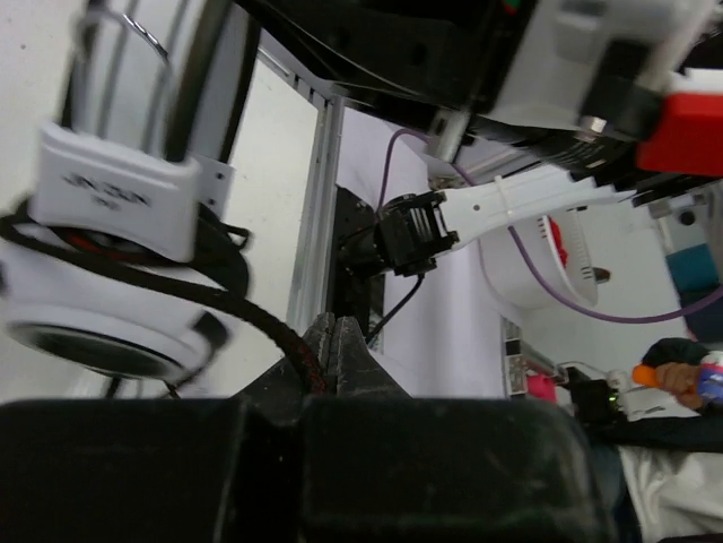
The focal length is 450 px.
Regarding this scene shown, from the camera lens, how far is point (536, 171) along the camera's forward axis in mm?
467

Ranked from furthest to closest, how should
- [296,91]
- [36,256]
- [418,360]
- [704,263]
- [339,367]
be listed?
[704,263] → [418,360] → [296,91] → [36,256] → [339,367]

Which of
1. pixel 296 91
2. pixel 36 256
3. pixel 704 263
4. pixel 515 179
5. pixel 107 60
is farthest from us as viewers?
pixel 704 263

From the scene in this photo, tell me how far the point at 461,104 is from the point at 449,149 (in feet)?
0.053

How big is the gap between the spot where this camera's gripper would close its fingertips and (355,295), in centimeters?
41.5

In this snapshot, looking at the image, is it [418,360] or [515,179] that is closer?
[515,179]

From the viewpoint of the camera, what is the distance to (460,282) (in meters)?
0.823

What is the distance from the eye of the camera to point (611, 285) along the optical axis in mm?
2208

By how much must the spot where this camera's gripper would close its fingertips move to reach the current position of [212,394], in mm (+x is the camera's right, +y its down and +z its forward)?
(-118, 87, 240)

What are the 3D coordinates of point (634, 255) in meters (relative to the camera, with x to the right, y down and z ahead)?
(1.415, -0.104, 2.210)

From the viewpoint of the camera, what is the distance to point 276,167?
53.2cm

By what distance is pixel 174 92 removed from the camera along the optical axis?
0.124m

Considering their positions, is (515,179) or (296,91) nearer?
(515,179)

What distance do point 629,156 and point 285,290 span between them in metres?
0.350

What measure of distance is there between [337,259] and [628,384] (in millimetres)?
822

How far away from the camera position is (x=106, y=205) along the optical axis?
0.141 m

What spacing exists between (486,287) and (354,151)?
41.1cm

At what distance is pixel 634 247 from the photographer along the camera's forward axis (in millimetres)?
2224

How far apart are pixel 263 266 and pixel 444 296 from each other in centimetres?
38.5

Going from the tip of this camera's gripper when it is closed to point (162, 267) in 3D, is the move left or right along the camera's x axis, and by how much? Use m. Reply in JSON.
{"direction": "left", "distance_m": 0.067}

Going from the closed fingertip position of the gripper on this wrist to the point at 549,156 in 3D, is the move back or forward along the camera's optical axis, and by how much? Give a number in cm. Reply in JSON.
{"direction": "forward", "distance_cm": 6.2}

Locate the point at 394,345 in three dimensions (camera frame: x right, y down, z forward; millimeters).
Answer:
(58, 97, 618)

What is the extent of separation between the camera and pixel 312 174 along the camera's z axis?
581 millimetres

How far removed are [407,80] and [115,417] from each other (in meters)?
0.132

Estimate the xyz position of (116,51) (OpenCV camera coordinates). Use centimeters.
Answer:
(-6.6, -6.3, 12.3)

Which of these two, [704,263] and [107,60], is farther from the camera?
[704,263]

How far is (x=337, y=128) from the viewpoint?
0.650 metres
